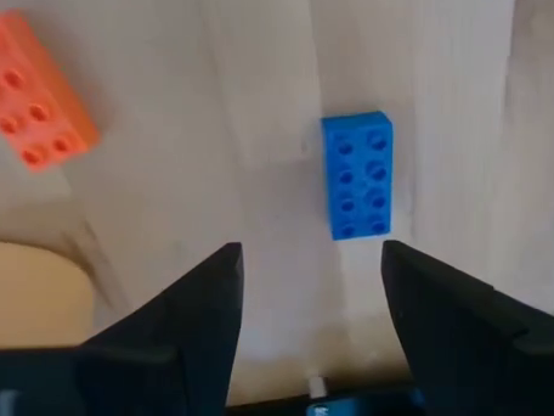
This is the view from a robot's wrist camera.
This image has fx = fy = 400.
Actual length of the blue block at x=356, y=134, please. About 6.4cm
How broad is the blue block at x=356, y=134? About 3.3cm
